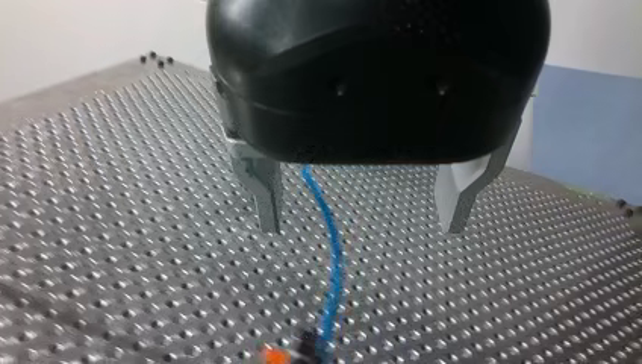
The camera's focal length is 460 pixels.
Estimate depth: the spot at pixel (x=347, y=197).
A: 515 millimetres
B: 269 millimetres
C: 140 millimetres
D: 73 millimetres
A: 515 millimetres
Estimate depth: the spot at pixel (x=3, y=34).
A: 1238 millimetres
B: 116 millimetres
C: 256 millimetres
D: 563 millimetres
A: 1238 millimetres
Estimate depth: the spot at pixel (x=598, y=15).
A: 4987 millimetres
B: 2272 millimetres
C: 1035 millimetres
D: 472 millimetres
C: 1035 millimetres
Estimate depth: the spot at pixel (x=183, y=128).
A: 837 millimetres
B: 562 millimetres
C: 378 millimetres
B: 562 millimetres
Estimate depth: the spot at pixel (x=223, y=269).
A: 365 millimetres
B: 640 millimetres
A: 365 millimetres
Estimate depth: the spot at pixel (x=562, y=96).
A: 618 millimetres
B: 355 millimetres
C: 1074 millimetres
D: 1868 millimetres
C: 1074 millimetres
Distance of the spot at pixel (x=358, y=348) from the lens?
A: 330 millimetres
B: 696 millimetres
A: 330 millimetres
